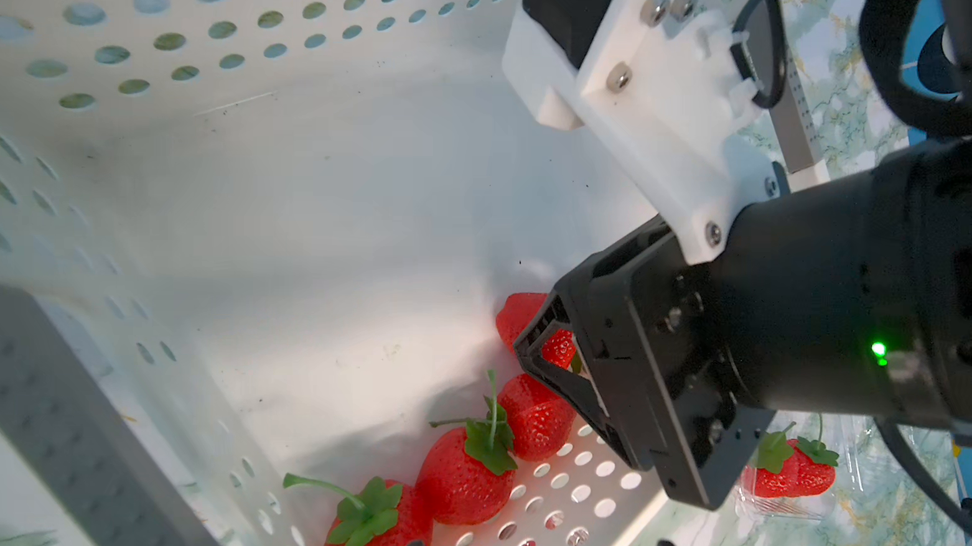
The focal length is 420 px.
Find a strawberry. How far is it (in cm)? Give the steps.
Location: (539, 410)
Opposite edges: (497, 397), (563, 444)
Size in pixels = √((563 - 497)² + (444 - 397)²) = 81 px
Real size ≈ 3.7 cm
Depth = focal length · real size / size in pixels = 420 · 3.7 / 81 = 19.2 cm
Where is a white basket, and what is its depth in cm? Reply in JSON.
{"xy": [285, 221], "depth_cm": 17.1}
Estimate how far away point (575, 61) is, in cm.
11.0
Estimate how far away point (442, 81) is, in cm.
20.5
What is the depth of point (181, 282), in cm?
15.4
